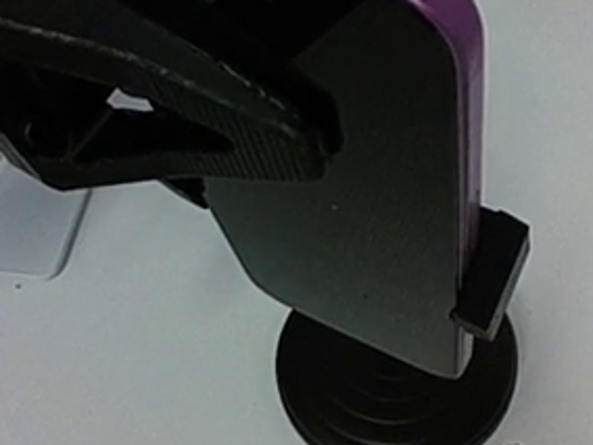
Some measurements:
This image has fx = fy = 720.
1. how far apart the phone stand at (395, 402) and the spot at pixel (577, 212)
145mm.
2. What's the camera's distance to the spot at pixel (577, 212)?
364mm.
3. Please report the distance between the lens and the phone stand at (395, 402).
311mm.
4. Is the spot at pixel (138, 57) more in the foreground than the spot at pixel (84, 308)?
Yes.
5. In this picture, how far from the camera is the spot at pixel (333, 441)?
310mm.
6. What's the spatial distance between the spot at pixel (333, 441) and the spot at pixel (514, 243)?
197mm.
